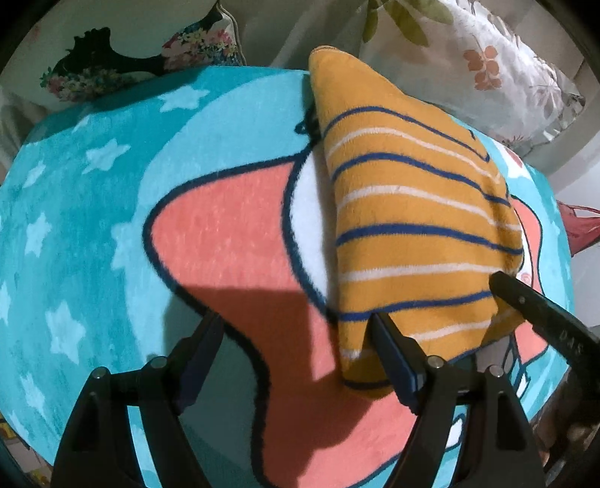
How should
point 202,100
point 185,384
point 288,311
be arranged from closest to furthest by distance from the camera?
point 185,384, point 288,311, point 202,100

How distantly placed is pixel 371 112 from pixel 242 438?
227 millimetres

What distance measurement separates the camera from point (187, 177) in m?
0.15

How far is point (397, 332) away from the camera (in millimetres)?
88

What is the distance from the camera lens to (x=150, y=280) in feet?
0.42

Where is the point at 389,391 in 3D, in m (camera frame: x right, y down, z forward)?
(0.051, 0.081, 0.104)

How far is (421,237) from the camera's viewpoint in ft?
0.37

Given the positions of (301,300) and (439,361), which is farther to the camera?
(301,300)

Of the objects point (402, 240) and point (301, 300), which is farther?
point (301, 300)

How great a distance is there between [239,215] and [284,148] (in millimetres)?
67

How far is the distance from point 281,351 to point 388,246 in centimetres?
8.7

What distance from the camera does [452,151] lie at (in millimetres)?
139

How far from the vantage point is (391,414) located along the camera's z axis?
127 mm

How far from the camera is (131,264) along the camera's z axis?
12.8cm

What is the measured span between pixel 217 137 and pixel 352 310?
0.16 metres

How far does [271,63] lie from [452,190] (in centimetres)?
25.9

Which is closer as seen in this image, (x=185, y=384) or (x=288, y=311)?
(x=185, y=384)

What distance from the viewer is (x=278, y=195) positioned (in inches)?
6.23

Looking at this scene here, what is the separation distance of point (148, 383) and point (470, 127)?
1.405ft

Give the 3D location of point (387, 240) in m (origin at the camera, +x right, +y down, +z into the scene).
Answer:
(0.044, -0.002, 0.113)

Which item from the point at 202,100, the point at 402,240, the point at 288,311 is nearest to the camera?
the point at 402,240

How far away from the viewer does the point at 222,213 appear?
0.15 m

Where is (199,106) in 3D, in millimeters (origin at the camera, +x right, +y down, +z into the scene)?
(-92, -130, 175)
